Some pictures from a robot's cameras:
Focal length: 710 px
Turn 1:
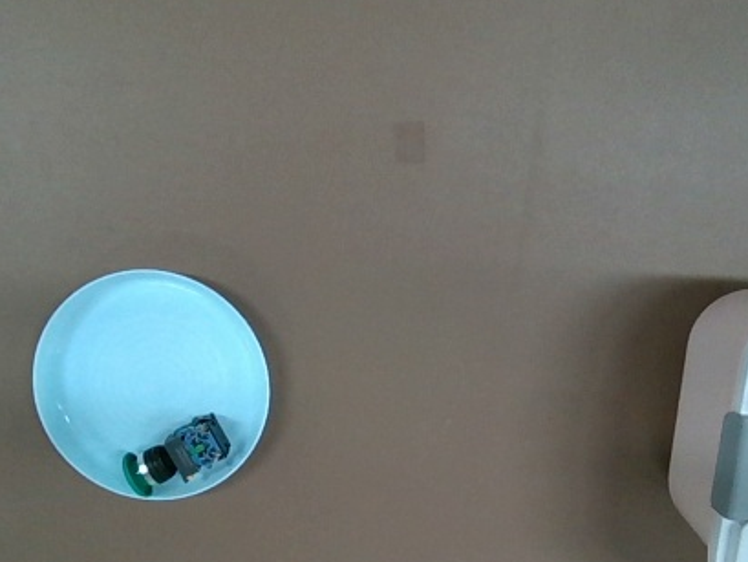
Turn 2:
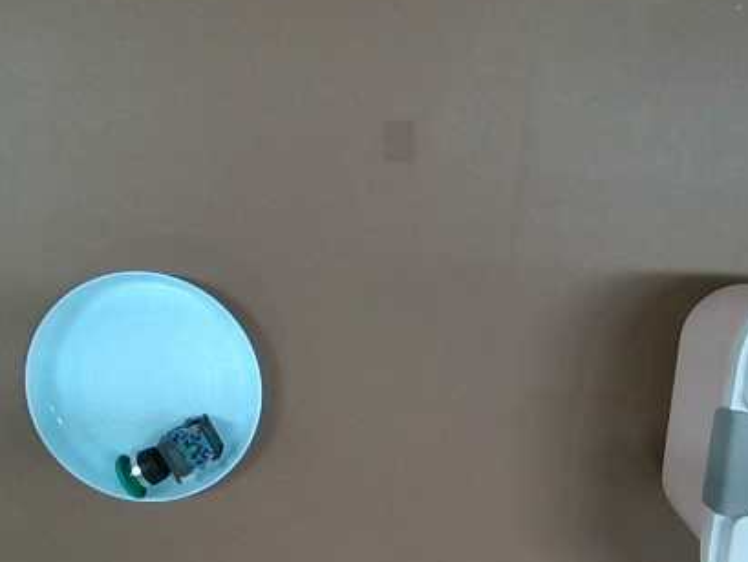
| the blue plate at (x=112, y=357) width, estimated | 18.5 cm |
